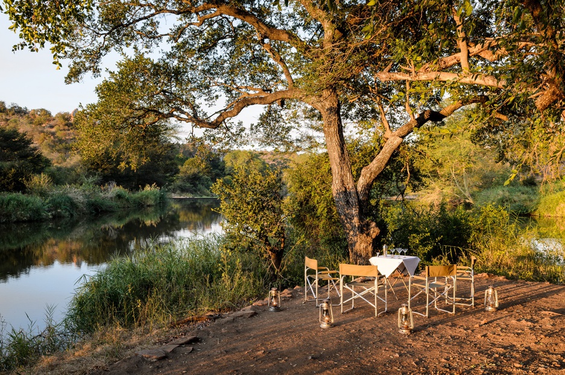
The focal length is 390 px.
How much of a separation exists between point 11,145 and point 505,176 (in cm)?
3381

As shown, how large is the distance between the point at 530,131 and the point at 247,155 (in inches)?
255

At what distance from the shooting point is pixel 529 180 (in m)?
24.1

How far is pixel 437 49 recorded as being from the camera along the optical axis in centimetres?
556

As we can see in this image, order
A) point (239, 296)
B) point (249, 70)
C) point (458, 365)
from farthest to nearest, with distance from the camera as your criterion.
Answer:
point (249, 70) → point (239, 296) → point (458, 365)

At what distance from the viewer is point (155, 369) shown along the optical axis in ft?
12.0

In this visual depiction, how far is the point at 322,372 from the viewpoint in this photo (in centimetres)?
337

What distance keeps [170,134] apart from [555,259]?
956 centimetres

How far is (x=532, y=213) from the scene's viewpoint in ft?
73.5

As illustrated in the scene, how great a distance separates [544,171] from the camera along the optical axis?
15.2ft

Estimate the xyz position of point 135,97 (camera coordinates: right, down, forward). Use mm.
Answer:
(-2965, -1810, 7895)

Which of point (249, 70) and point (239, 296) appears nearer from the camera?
point (239, 296)

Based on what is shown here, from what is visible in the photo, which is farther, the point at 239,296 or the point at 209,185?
the point at 209,185

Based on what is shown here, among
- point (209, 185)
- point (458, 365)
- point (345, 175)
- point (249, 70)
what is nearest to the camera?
point (458, 365)

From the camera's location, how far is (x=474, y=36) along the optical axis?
7.58m

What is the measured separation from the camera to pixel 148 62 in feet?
26.6

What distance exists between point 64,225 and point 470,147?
75.5ft

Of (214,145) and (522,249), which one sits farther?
(214,145)

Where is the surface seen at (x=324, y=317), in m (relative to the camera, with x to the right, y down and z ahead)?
(0.50, 1.53, 4.62)

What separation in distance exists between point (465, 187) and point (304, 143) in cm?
1649

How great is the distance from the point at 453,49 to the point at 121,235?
49.7ft

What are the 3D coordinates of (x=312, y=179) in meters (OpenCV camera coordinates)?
(0.76, -0.22, 10.10)

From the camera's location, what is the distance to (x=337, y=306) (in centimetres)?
577
